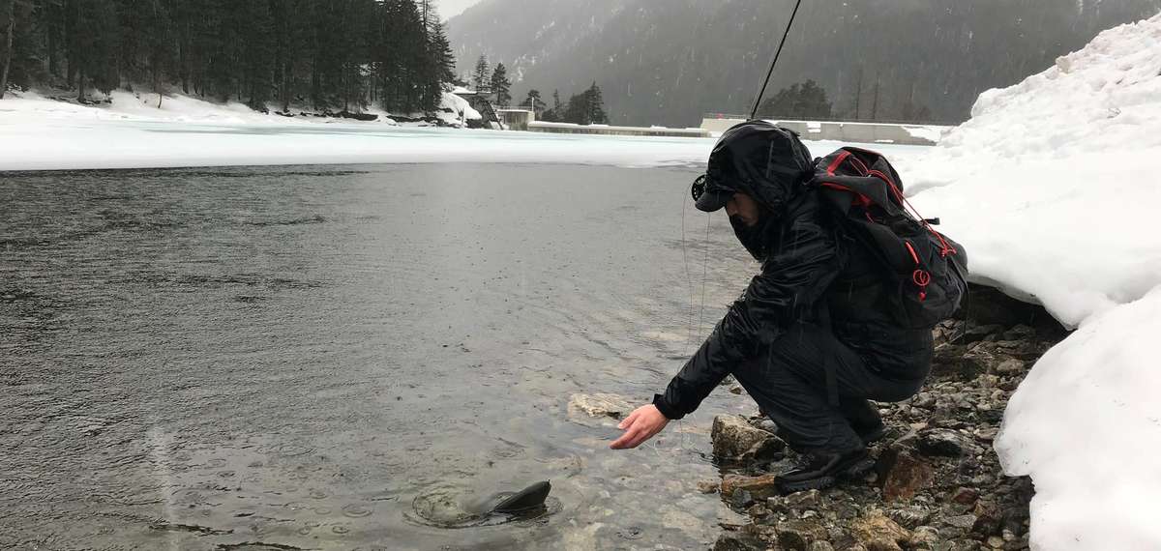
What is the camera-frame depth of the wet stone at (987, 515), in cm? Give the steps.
Edge pixels: (987, 500), (987, 535)
Physical size across the line of sight ≈ 11.7 cm
Apparent size = 535 - 500 = 35 px
Focal length ≈ 700 px
Distance = focal length · physical size / apparent size = 700 · 11.7 / 35 = 234.0 cm
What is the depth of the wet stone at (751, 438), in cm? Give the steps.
Edge pixels: (711, 439), (784, 444)
Physical size across the line of sight ≈ 32.1 cm
Apparent size = √((784 - 711)² + (444 - 439)²) = 73 px
Distance = focal length · physical size / apparent size = 700 · 32.1 / 73 = 307.8 cm
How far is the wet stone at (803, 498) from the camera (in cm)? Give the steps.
Edge pixels: (784, 502), (822, 499)
Physical size across the line of sight ≈ 14.2 cm
Apparent size = √((822 - 784)² + (502 - 499)²) = 38 px
Distance = focal length · physical size / apparent size = 700 · 14.2 / 38 = 261.6 cm
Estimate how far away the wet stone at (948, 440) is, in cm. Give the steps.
Edge pixels: (915, 441), (973, 445)
Physical size across the line of sight ≈ 22.8 cm
Apparent size = √((973 - 915)² + (445 - 441)²) = 58 px
Distance = focal length · physical size / apparent size = 700 · 22.8 / 58 = 275.2 cm
